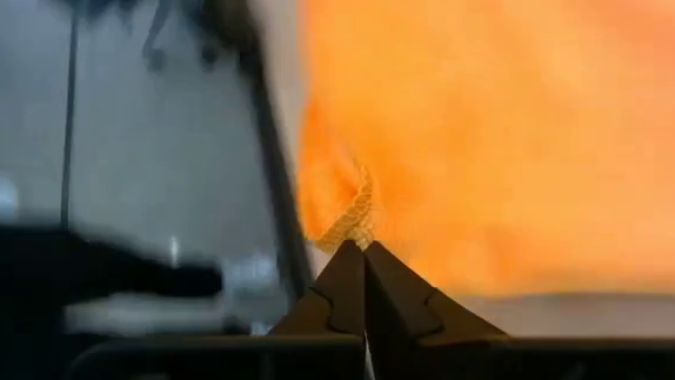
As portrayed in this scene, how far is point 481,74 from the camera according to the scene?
17.4 cm

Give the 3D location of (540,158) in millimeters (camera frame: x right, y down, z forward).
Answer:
(82, -13, 154)

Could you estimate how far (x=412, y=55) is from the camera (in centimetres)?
19.1

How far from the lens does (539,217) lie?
14.7 cm

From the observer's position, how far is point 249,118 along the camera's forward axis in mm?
256

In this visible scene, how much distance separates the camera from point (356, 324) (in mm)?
62

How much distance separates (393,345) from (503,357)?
0.128 ft

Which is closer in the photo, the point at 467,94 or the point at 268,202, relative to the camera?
the point at 467,94

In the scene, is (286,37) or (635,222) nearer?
(635,222)

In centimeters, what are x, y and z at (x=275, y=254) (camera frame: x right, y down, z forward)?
(-3.6, 3.7, 22.0)

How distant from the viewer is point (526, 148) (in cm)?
15.7

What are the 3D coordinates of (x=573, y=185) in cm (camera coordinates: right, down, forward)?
(9.0, -0.2, 14.6)

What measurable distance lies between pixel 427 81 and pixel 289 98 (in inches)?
3.77

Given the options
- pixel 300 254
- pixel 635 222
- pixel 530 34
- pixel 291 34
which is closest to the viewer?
pixel 635 222

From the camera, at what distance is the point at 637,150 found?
0.141 meters

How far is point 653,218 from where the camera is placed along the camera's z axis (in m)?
0.133

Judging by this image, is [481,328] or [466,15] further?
[466,15]

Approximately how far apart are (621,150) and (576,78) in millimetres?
35

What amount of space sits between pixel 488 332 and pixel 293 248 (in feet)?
0.536

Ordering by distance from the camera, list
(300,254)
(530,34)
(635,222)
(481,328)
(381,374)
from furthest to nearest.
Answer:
(300,254) > (530,34) > (635,222) > (381,374) > (481,328)

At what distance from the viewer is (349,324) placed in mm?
62

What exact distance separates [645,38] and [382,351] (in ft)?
0.526

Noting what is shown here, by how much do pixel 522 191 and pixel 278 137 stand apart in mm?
147
